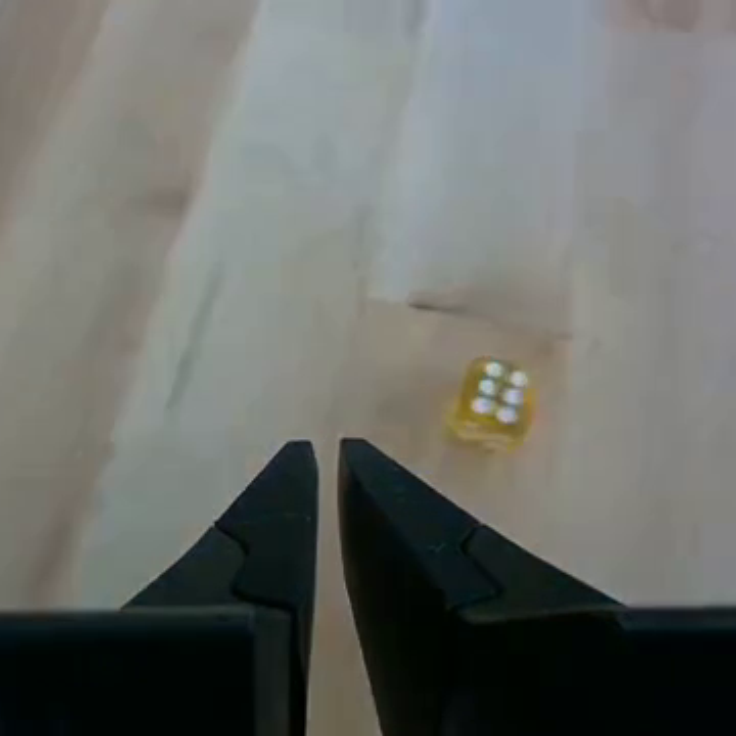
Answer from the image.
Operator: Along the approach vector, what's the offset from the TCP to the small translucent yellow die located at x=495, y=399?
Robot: 2.2 cm.
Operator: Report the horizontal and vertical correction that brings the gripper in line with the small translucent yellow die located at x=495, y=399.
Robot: Right by 3.2 cm, up by 0.5 cm.
